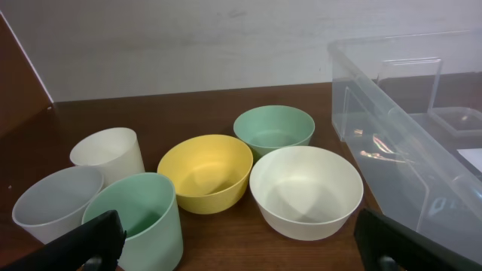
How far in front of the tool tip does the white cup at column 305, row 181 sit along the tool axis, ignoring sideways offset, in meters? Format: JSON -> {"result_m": 0.19}
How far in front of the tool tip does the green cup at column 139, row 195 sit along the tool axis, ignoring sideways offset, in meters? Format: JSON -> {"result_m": 0.13}
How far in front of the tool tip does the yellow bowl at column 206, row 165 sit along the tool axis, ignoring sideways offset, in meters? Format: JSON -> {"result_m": 0.24}
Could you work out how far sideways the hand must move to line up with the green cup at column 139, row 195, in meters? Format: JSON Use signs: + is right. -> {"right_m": -0.10}
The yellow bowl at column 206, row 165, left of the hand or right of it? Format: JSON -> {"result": "left"}
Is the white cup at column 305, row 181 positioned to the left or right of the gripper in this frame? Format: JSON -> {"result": "right"}
